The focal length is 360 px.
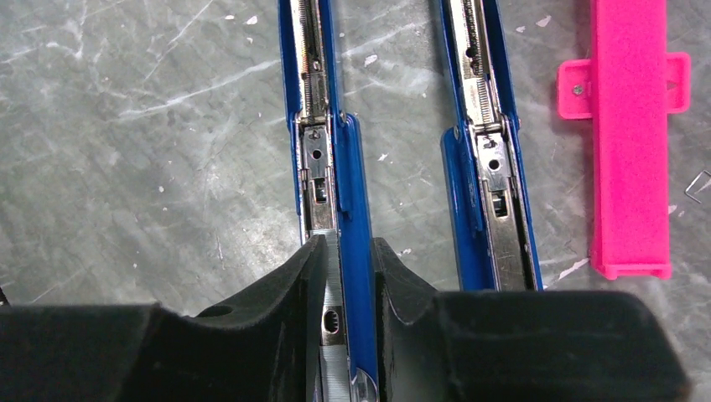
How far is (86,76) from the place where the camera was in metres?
0.204

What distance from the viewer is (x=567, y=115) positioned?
0.512ft

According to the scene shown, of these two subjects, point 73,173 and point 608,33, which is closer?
point 608,33

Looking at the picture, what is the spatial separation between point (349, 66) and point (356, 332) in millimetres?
128

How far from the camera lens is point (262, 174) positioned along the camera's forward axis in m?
0.187

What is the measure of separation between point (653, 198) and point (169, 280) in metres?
0.230

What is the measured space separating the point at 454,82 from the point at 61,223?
0.738 ft

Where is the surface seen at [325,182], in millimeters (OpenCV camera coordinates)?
(-16, -7, 156)

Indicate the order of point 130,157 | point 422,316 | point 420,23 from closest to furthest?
point 422,316 → point 420,23 → point 130,157

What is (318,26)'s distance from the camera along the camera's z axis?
0.159m

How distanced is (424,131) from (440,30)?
5.0cm

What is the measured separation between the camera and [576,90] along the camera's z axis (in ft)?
0.514

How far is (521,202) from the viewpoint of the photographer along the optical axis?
0.467ft

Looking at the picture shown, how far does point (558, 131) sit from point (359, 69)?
0.323ft

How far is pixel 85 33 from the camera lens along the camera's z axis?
20.5cm

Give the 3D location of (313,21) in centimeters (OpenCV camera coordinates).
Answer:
(-2.2, -7.9, 16.0)

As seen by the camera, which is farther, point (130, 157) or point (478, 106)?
point (130, 157)

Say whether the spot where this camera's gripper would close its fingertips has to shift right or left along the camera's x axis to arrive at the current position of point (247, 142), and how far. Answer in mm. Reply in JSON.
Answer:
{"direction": "left", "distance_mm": 54}

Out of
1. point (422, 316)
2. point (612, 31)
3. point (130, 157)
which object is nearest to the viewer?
point (422, 316)

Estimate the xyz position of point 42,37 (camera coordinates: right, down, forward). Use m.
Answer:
(-0.185, -0.094, 0.209)

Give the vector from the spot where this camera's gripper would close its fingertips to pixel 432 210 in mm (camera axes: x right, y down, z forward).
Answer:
(39, -13, 25)

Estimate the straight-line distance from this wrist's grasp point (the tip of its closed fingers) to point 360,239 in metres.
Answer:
0.022

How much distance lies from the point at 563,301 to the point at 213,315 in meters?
0.063

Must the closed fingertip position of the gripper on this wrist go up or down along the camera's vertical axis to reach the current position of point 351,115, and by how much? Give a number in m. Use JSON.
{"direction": "up", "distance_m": 0.059}

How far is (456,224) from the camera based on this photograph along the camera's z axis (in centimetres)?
16.5

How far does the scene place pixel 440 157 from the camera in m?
0.174

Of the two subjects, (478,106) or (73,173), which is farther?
(73,173)
